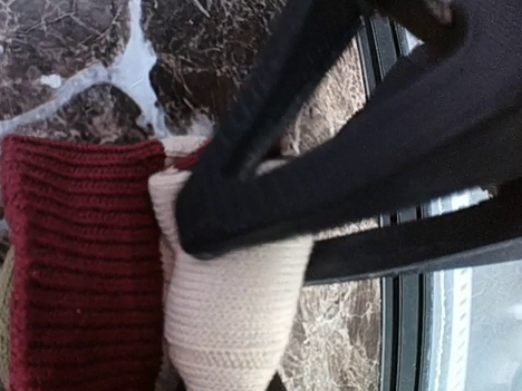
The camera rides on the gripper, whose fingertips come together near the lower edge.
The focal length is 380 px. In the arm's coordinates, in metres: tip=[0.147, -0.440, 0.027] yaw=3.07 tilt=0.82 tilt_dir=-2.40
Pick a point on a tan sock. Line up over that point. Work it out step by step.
Tan sock: pixel (232, 303)
Where the gripper would land: (199, 359)
Error right in the image ≈ -0.013 m (measured in the arm's xy plane; from this camera angle, the point appears right of the landing spot)
Error up in the image ≈ 0.023 m
Image right, in the arm's axes = (cos(yaw), sin(yaw)) = (cos(3.07), sin(3.07)) = (-0.997, 0.072)
Image up, in the arm's axes = (-sin(yaw), cos(yaw)) = (-0.072, -0.997)
Move = error right × image right + error up × image up = -0.013 × (-0.997, 0.072) + 0.023 × (-0.072, -0.997) = (0.011, -0.024) m
New position = tip + move = (0.147, -0.440) + (0.011, -0.024) = (0.158, -0.464) m
Length of the move = √(0.011² + (-0.024)²) = 0.026 m
Lined up before moving (within 0.02 m)? 0.026 ≥ 0.02, so no
